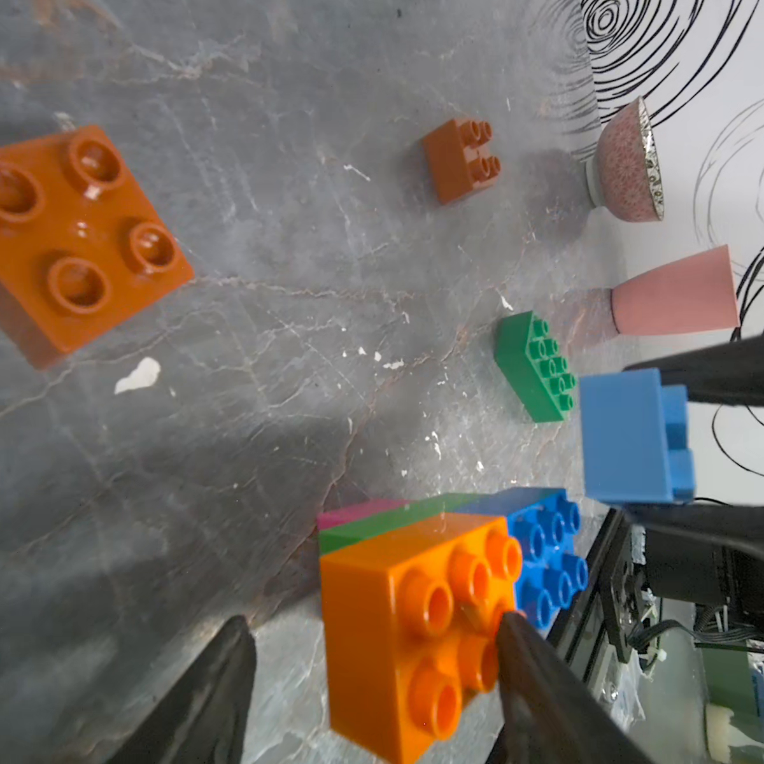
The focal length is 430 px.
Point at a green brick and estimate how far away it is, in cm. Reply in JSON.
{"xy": [531, 361], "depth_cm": 24.0}
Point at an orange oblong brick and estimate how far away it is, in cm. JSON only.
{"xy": [417, 595], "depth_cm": 7.7}
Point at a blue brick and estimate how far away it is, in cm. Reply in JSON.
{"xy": [633, 412], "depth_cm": 11.1}
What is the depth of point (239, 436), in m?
0.120
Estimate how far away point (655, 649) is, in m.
0.422
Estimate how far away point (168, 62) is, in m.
0.117
